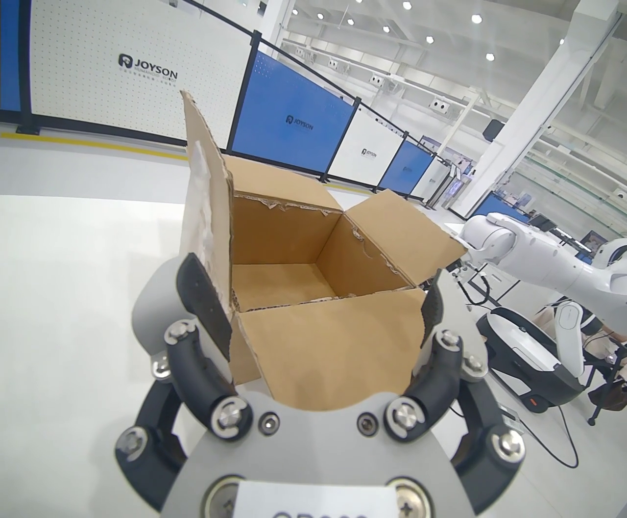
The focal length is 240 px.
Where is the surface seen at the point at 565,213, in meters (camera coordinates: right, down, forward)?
(6.046, -1.145, 5.318)

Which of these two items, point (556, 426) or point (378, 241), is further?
point (556, 426)

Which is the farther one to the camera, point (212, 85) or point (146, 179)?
point (212, 85)

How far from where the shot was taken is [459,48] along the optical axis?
4.781 m

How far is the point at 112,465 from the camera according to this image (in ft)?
0.653

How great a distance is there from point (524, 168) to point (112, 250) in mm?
7690

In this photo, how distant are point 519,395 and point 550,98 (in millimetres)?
5093

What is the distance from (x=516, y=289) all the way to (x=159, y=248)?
3224 mm

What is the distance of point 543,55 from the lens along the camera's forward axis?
3787 mm

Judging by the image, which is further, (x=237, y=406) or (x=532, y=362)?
(x=532, y=362)

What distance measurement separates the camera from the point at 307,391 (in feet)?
0.539

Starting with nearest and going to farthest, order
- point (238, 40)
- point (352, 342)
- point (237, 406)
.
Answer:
point (237, 406) → point (352, 342) → point (238, 40)

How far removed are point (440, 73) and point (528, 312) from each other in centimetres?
551.9

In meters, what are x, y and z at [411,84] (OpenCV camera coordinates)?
(2.140, -4.098, 5.289)

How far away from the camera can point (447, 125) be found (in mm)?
5326

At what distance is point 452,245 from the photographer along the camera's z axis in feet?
1.245

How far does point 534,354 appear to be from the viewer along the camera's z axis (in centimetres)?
141.6

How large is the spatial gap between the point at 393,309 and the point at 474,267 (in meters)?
0.396

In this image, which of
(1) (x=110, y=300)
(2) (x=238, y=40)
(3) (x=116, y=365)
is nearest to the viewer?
(3) (x=116, y=365)

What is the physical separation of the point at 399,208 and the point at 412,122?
6.408 metres

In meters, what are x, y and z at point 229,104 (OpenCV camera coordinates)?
(-0.858, -1.488, 2.177)

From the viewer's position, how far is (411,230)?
40.2cm

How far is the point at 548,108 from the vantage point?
3.703 m
